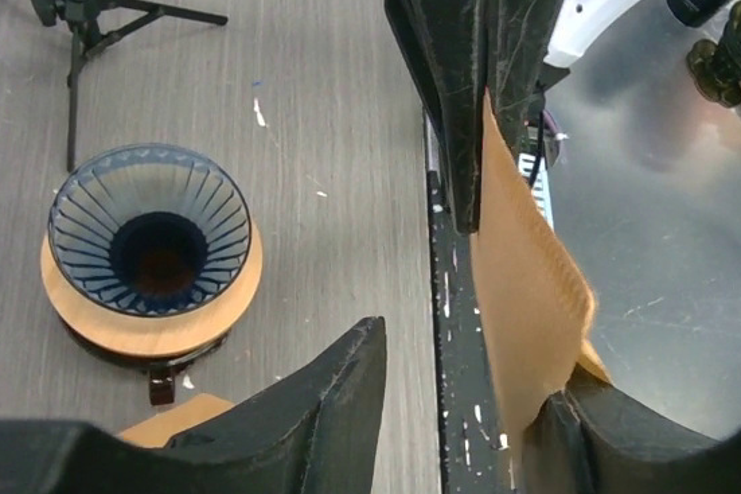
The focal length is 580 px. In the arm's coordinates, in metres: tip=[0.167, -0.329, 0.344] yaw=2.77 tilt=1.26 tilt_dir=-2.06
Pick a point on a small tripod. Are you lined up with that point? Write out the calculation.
Small tripod: at (75, 2)
Where the gripper would land, going straight down: (297, 431)
Error right in the image ≈ -0.187 m
Error up in the image ≈ 0.274 m
Image right, in the arm's axes = (cos(yaw), sin(yaw)) = (cos(2.77), sin(2.77)) = (-0.932, 0.363)
Image up, in the arm's axes = (-sin(yaw), cos(yaw)) = (-0.363, -0.932)
Move = error right · image right + error up · image up = -0.187 · (-0.932, 0.363) + 0.274 · (-0.363, -0.932) = (0.075, -0.323) m
Goal = tip + move = (0.167, -0.329) + (0.075, -0.323) = (0.242, -0.652) m
Length of the move = √(0.075² + (-0.323)²) = 0.332 m
Lined up (within 0.02 m)? 0.332 ≥ 0.02, so no
